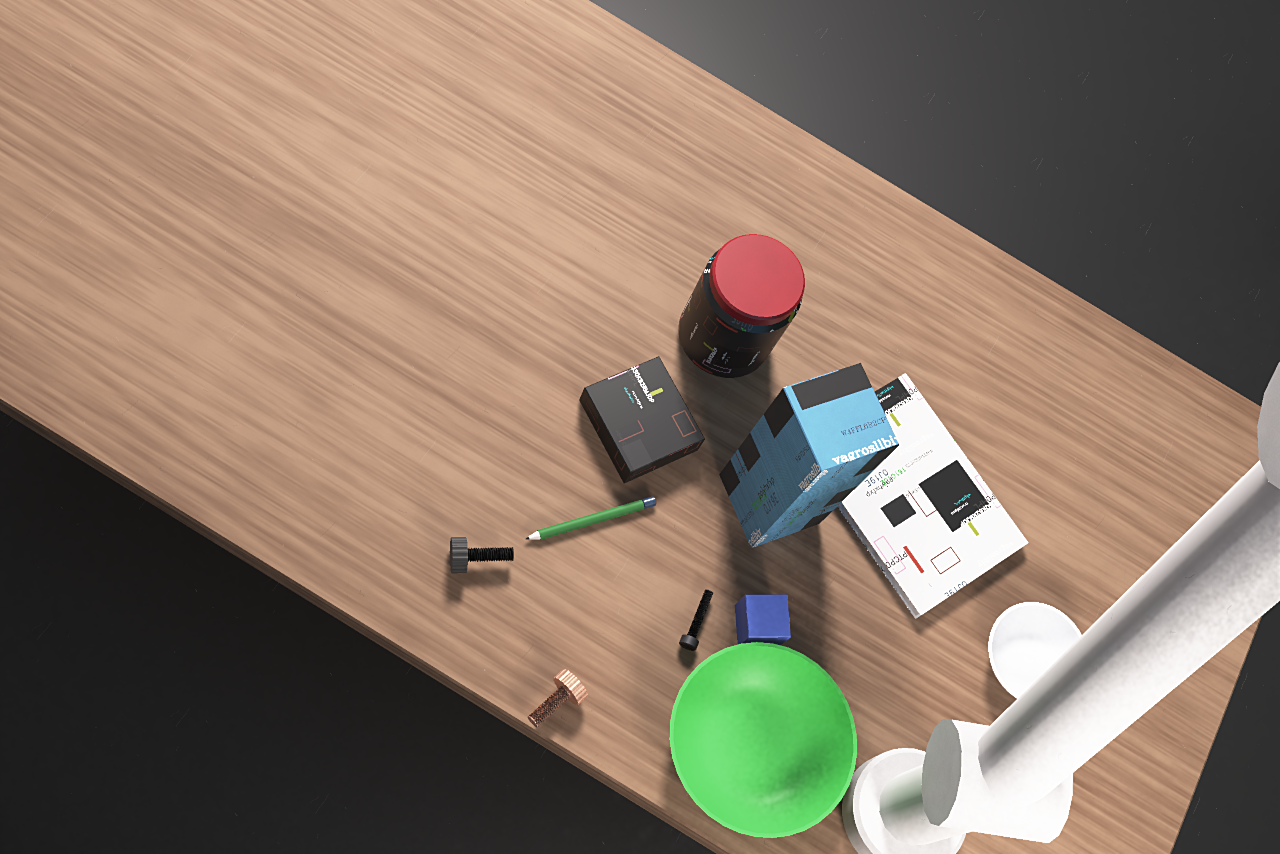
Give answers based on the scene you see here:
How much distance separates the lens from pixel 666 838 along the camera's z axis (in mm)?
1766

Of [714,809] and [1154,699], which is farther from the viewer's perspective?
[714,809]

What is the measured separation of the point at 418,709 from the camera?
5.788 feet

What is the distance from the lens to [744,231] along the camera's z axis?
1375mm

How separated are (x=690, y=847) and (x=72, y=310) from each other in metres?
0.96

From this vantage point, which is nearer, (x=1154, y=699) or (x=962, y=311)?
(x=1154, y=699)

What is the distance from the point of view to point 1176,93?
2.33 m

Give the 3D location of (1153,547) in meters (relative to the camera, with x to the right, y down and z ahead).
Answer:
(0.459, 0.108, 1.340)

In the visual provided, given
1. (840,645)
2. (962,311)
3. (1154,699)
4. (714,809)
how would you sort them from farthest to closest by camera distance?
1. (962,311)
2. (840,645)
3. (714,809)
4. (1154,699)

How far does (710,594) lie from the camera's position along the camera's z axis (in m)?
1.23

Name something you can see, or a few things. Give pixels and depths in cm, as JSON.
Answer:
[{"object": "bowl", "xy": [763, 740], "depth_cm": 120.3}, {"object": "book", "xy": [927, 508], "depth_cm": 129.6}]

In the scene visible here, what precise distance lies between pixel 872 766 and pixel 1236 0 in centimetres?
175.2

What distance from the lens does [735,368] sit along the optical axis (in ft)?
4.24

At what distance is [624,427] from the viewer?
125.0 cm

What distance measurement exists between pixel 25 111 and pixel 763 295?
649mm

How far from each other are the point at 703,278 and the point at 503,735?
757 millimetres

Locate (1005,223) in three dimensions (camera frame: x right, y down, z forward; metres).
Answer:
(0.531, -0.296, 2.178)

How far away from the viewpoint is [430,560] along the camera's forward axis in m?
1.21
